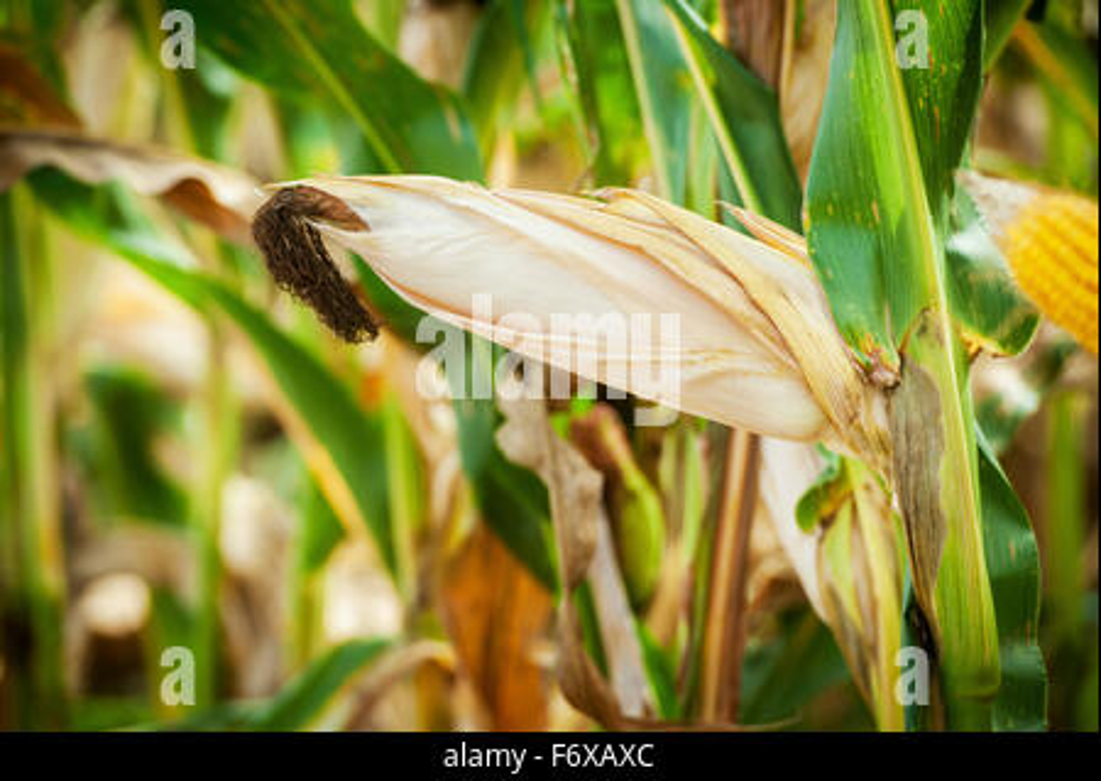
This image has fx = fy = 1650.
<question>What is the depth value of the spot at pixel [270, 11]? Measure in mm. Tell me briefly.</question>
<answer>The depth is 661 millimetres.</answer>
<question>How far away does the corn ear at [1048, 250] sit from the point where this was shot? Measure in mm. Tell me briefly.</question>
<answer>It's about 618 millimetres away.</answer>
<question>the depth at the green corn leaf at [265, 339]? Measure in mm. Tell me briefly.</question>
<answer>819 millimetres or so.</answer>
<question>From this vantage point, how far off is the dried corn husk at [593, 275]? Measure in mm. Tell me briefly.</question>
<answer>I'd say 525 millimetres.</answer>
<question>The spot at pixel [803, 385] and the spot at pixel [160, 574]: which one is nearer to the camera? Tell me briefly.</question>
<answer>The spot at pixel [803, 385] is nearer.</answer>
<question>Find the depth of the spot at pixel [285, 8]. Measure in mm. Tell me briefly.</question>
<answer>The camera is 657 millimetres from the spot at pixel [285, 8].</answer>
